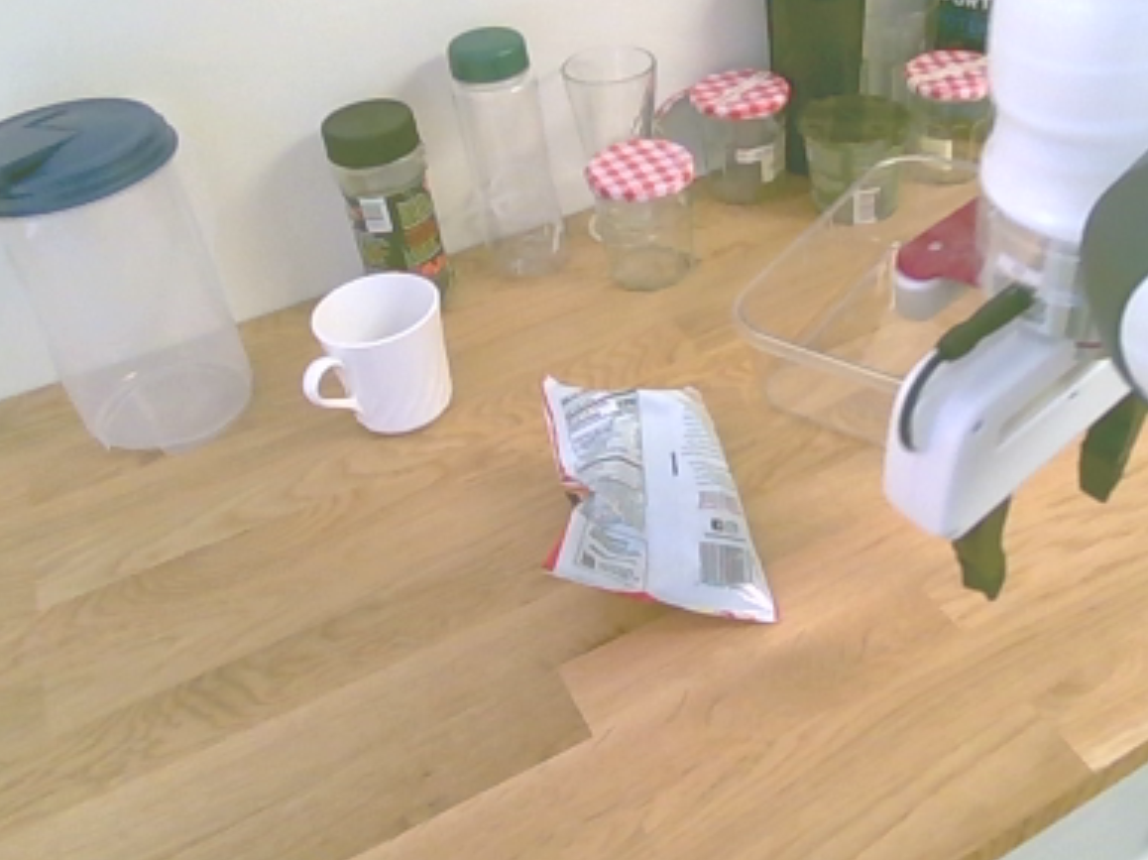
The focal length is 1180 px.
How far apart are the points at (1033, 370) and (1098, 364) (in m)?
0.053
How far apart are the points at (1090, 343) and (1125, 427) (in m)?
0.136
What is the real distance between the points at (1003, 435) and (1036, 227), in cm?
8.9
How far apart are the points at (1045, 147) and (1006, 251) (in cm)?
5.0
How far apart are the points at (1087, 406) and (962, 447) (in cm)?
8.7
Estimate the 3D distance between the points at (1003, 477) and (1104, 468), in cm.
13.5
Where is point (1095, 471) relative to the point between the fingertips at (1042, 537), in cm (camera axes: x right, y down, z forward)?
2.9, -3.2, 0.6
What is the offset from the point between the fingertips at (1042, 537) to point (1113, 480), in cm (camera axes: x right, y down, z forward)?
3.5, -2.8, -0.1
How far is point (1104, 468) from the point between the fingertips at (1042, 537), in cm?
4.6
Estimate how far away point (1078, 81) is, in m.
0.370
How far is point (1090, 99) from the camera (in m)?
0.372
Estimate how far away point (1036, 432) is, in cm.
47.4
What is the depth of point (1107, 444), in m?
0.574
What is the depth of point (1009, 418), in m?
0.457
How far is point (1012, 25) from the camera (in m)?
0.379
